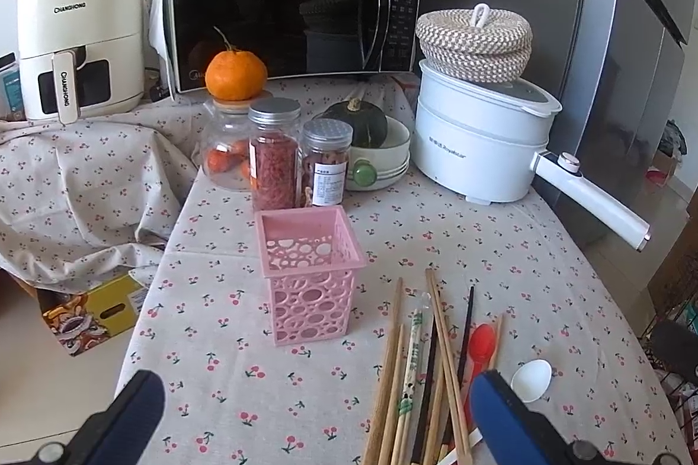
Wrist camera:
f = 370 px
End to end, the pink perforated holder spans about 12 cm.
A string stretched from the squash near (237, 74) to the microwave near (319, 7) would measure 23 cm.
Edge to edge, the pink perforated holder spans 7 cm.
